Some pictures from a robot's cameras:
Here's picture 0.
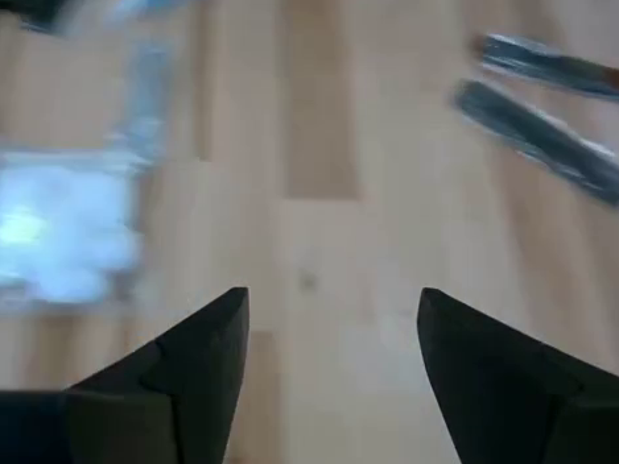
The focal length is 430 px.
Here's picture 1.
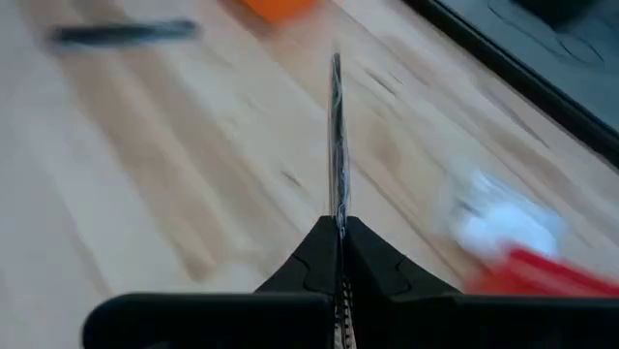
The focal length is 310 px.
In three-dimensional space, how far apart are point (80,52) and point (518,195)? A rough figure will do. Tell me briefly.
About 42 centimetres apart.

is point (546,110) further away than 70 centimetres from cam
Nope

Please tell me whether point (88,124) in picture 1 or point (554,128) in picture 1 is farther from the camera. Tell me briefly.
Point (554,128) in picture 1 is the more distant one.

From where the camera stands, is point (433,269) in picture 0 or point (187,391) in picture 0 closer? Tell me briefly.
Point (187,391) in picture 0 is the nearer one.

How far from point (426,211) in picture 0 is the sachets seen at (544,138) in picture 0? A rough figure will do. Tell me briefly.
Close to 10 centimetres.

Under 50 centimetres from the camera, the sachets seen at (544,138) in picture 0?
Yep

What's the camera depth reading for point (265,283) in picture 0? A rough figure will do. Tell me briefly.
Roughly 23 centimetres.

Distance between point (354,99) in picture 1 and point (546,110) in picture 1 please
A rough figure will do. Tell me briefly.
Straight line: 23 centimetres.

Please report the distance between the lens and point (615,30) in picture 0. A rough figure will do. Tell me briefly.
Its depth is about 33 centimetres.

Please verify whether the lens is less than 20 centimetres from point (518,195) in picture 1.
Nope

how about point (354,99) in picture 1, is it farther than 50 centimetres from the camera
Nope

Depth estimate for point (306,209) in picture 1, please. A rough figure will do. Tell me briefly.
Roughly 25 centimetres from the viewpoint.

